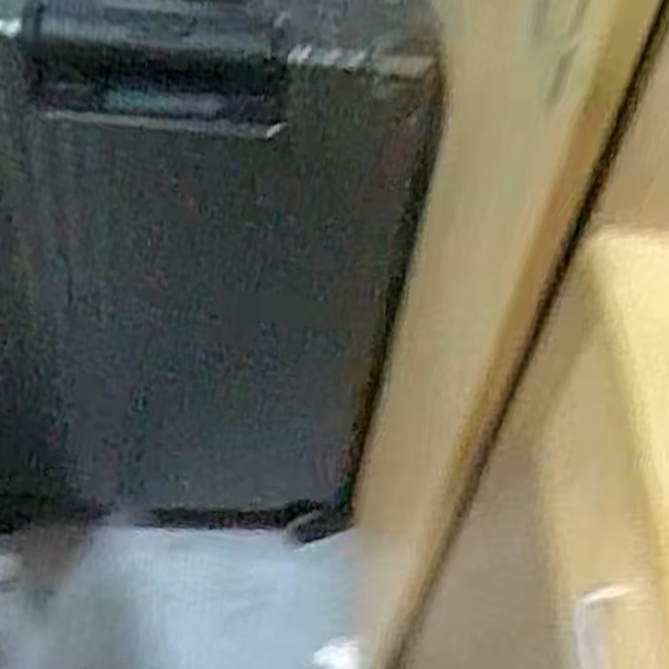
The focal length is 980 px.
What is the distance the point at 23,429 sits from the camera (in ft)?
3.545

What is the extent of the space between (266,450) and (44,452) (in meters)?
0.249

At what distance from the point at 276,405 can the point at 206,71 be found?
1.385 ft

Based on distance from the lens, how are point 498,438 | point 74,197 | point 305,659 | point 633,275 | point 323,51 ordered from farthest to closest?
point 305,659, point 74,197, point 323,51, point 498,438, point 633,275

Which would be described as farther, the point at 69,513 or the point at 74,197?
the point at 69,513

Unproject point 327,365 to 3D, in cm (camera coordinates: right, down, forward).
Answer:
(-0.7, 3.3, 103.8)

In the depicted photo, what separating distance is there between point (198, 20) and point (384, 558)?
2.217ft

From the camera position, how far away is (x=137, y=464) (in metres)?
1.127

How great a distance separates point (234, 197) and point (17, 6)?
0.716ft

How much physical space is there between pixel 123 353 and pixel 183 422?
4.78 inches

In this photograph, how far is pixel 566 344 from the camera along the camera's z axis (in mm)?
562

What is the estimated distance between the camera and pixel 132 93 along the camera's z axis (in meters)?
0.772

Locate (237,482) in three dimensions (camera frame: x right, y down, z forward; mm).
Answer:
(-115, 176, 1153)

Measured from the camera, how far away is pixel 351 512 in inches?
46.86

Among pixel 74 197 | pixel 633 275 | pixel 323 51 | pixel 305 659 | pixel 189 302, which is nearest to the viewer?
pixel 633 275

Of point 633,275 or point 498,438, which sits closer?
point 633,275

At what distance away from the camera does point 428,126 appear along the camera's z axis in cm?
79.3

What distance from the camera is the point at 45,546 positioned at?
112.9 centimetres

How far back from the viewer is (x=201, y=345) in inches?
39.51

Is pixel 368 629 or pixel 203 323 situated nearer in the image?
pixel 203 323

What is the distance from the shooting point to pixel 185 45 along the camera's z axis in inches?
30.08

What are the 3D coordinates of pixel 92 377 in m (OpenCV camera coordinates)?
(-0.255, 0.046, 1.041)

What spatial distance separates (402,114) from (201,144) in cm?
16.0
